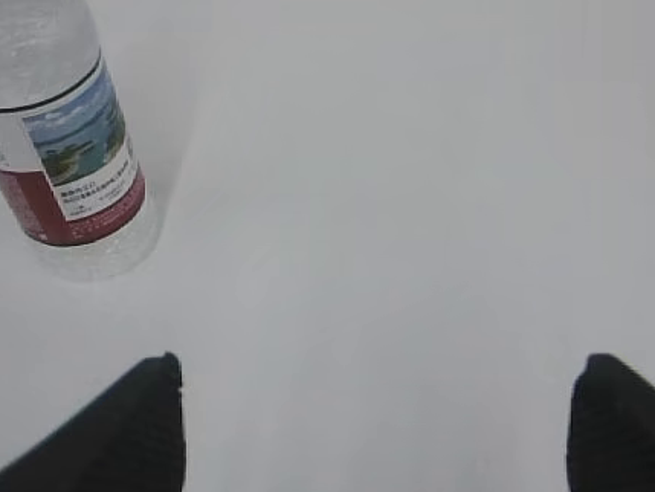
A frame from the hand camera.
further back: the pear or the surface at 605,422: no pear visible
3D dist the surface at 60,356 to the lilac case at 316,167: not in view
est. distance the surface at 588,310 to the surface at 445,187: 4.3 inches
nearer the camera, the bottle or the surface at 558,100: the bottle
